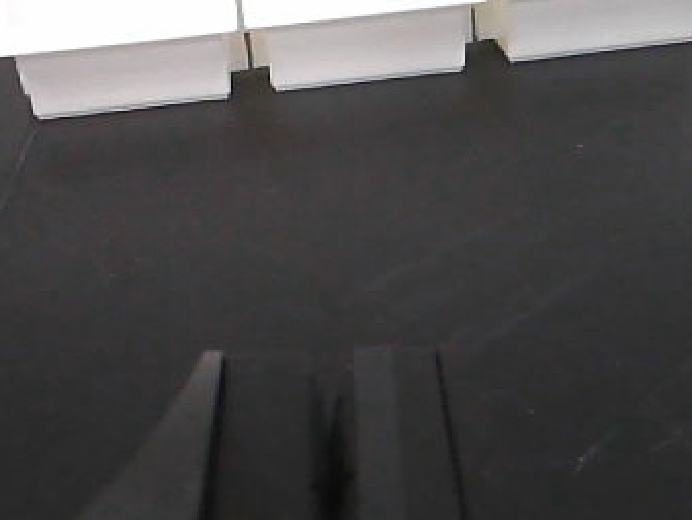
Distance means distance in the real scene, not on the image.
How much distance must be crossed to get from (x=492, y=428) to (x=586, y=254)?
0.12 meters

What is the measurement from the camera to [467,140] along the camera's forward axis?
0.56 metres

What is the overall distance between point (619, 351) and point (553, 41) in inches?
12.39

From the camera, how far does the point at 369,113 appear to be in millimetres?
606

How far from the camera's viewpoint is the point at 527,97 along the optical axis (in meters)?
0.61

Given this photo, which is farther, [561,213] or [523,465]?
[561,213]

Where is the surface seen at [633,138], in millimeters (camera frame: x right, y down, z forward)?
(156, -66, 547)

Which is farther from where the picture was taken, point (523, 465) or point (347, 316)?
point (347, 316)

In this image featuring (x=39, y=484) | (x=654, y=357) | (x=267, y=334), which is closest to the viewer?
(x=39, y=484)

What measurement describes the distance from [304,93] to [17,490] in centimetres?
35.5

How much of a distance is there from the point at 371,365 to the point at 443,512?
2.3 cm

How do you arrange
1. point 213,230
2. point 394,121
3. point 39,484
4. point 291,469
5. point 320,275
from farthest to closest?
point 394,121 → point 213,230 → point 320,275 → point 39,484 → point 291,469

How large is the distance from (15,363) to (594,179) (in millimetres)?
288

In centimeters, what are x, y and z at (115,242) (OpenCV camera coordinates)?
(-11.3, -0.9, 49.5)

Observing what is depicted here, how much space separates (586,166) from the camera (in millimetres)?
523

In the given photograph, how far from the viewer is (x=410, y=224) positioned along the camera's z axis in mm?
487

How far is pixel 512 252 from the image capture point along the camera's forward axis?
45.7 cm

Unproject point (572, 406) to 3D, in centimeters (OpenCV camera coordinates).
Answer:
(8.0, 5.1, 36.5)

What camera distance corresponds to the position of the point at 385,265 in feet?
1.49

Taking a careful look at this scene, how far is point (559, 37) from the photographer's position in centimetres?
64.8

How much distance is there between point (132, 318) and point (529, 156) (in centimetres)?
23.0

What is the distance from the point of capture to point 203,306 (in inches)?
17.28
